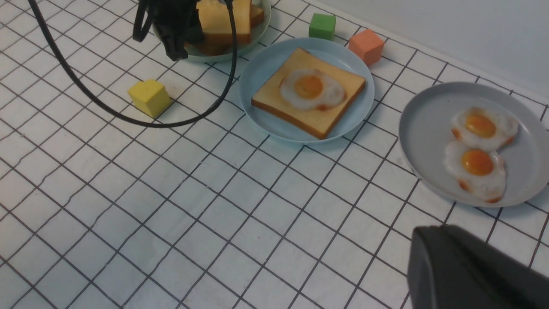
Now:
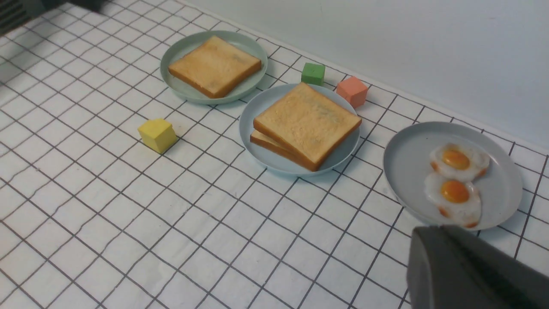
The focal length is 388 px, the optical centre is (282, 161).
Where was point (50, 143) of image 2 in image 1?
[35, 106]
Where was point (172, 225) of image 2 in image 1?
[167, 197]
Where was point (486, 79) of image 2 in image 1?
[519, 33]
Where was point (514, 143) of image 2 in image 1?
[546, 106]
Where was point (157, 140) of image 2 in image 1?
[149, 104]
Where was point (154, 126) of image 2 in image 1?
[145, 88]
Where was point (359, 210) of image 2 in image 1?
[370, 182]
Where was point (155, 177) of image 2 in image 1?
[149, 144]
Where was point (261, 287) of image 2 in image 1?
[262, 266]
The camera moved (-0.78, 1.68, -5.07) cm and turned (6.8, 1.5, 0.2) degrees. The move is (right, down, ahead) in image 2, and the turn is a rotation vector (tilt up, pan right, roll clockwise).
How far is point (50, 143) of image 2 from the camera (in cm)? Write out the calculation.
In image 1: (35, 106)
Lens distortion: small
Without the rotation = (35, 106) rotated by (-6.8, -1.5, -0.2) degrees = (23, 153)
Disparity in x = 23 - 50 = -27 px
Pixels from centre = 23 - 282 = -259 px
Depth = (focal length × move right - pixels from centre × move ahead) / disparity = (388 × (-0.78) - (-259) × (-5.07)) / (-27) = (-302.64 - 1313.13) / (-27) = -1615.77 / (-27) = 59.8 cm
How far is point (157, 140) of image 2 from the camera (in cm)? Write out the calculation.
In image 1: (149, 104)
Lens distortion: small
Without the rotation = (149, 104) rotated by (-6.8, -1.5, -0.2) degrees = (139, 151)
Disparity in x = 139 - 157 = -18 px
Pixels from centre = 139 - 282 = -143 px
Depth = (focal length × move right - pixels from centre × move ahead) / disparity = (388 × (-0.78) - (-143) × (-5.07)) / (-18) = (-302.64 - 725.01) / (-18) = -1027.65 / (-18) = 57.1 cm
